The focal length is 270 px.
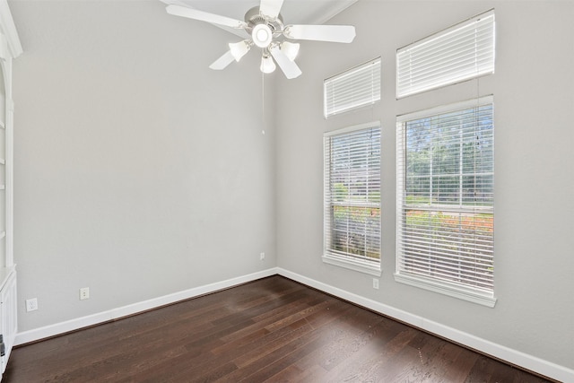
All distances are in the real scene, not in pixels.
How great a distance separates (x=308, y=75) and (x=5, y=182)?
340 cm

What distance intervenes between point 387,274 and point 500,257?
103 cm

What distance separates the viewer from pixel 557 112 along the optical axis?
1920 mm

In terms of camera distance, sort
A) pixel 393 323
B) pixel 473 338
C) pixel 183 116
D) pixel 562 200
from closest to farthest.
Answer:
pixel 562 200, pixel 473 338, pixel 393 323, pixel 183 116

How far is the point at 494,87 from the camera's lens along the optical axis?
2184 millimetres

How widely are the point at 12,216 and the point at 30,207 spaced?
0.15m

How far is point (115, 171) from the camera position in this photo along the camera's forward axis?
286 cm

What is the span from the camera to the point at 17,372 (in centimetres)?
204

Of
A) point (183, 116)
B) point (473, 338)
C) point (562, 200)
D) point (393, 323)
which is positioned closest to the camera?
point (562, 200)

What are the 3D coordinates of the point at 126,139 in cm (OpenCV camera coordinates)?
(-174, -56, 292)

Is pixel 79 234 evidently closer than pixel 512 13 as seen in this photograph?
No

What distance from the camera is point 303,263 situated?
3926 millimetres

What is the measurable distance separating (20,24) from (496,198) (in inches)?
171

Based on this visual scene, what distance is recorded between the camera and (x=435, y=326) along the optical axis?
2.52 metres

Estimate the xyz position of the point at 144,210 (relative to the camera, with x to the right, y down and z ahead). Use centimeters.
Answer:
(-161, 21, 306)

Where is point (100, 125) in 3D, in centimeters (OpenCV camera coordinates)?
(-191, -68, 276)

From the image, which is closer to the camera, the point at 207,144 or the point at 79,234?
the point at 79,234

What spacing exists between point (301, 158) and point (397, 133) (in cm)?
145

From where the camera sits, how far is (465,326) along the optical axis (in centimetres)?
235

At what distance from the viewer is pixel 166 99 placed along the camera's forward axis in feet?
10.5

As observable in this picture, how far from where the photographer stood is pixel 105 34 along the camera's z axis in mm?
2787

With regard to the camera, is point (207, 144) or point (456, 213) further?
point (207, 144)

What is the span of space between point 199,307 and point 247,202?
1.52 metres
